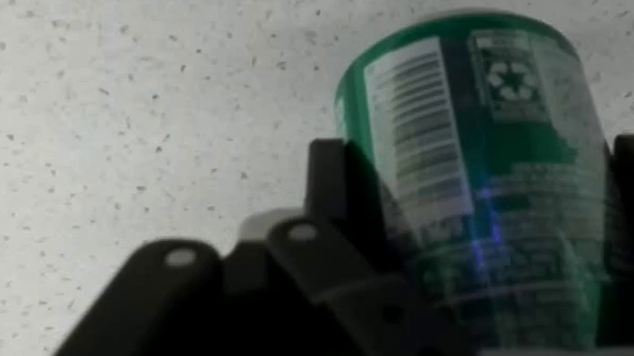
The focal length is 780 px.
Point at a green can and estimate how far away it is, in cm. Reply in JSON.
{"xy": [491, 180], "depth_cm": 13.5}
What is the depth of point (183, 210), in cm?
30.3
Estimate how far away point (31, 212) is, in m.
0.297
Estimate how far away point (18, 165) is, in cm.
28.4
